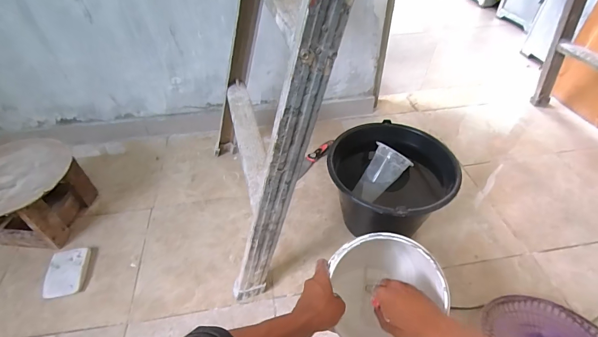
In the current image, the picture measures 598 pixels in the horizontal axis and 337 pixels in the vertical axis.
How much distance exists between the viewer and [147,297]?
26.43 inches

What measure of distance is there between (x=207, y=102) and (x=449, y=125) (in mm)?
800

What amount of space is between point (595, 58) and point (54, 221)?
56.96 inches

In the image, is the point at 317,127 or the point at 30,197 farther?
the point at 317,127

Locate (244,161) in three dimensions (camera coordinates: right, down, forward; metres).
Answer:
(-0.109, -0.013, 0.634)

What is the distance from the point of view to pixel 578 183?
85.7 cm

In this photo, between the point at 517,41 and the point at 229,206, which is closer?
the point at 229,206

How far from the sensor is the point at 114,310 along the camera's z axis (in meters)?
0.65

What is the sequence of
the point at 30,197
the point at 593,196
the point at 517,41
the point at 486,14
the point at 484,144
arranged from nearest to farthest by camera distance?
the point at 30,197, the point at 593,196, the point at 484,144, the point at 517,41, the point at 486,14

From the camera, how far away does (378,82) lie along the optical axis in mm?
1068

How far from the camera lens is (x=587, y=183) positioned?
2.817ft

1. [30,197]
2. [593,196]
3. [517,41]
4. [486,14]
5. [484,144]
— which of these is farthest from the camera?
[486,14]

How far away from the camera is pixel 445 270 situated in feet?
2.34

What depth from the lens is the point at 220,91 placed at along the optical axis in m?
0.96

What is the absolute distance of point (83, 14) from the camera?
771 mm

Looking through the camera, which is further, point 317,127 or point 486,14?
point 486,14

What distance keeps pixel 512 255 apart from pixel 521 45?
132.5cm

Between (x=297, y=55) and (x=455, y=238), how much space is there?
2.021 feet

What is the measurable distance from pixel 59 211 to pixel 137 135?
33.4 cm

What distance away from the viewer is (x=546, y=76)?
1051 millimetres

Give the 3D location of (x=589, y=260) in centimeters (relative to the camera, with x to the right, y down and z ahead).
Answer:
(64.2, 20.2, 70.0)

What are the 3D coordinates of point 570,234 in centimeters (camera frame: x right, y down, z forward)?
(63.2, 15.3, 74.0)

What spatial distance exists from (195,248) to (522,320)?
0.68 m
